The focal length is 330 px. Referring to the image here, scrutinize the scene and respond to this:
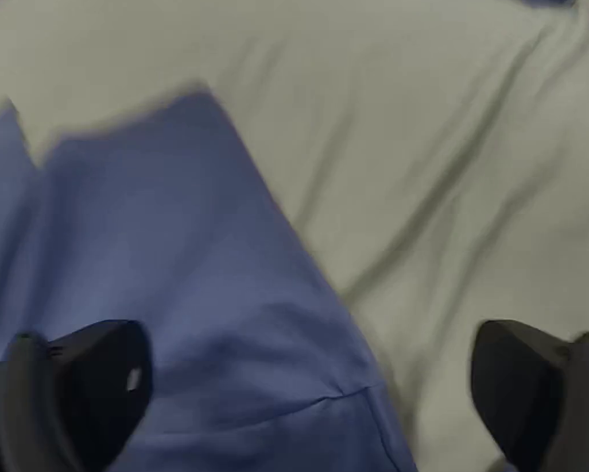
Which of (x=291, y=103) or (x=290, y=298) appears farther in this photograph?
(x=291, y=103)

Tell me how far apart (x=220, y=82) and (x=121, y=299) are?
6.51 inches

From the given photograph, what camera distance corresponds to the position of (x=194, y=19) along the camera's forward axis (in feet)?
0.895

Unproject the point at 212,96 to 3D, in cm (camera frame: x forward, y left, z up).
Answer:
(21.1, 5.9, 9.6)

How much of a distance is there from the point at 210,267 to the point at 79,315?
0.075 metres

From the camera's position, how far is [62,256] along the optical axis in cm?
15.8

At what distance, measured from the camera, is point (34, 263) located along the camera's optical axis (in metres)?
0.155

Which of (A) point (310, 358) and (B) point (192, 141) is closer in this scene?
(A) point (310, 358)

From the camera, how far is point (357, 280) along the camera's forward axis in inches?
5.84

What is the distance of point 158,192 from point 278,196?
0.069m

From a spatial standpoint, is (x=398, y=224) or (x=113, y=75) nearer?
(x=398, y=224)

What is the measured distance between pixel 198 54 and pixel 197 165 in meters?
0.129

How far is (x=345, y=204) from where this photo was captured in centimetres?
16.7

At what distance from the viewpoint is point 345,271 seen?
5.95 inches

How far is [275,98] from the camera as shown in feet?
0.682

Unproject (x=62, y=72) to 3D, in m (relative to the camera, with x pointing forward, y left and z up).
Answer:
(0.250, 0.242, 0.153)

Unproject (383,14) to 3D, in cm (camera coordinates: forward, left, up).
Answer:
(26.1, -8.8, 21.4)

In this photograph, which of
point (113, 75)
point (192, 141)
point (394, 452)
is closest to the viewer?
point (394, 452)

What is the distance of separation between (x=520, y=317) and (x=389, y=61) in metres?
0.203

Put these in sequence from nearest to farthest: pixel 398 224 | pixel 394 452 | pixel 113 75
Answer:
1. pixel 394 452
2. pixel 398 224
3. pixel 113 75

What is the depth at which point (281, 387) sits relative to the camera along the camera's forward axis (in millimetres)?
123

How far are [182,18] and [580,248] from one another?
1.299ft

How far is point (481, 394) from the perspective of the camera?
7.7 centimetres
